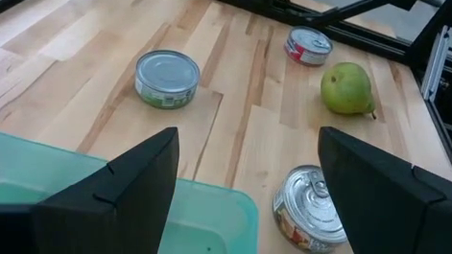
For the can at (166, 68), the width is 81 mm.
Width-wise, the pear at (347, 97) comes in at 71 mm.
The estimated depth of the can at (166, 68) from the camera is 418 mm.
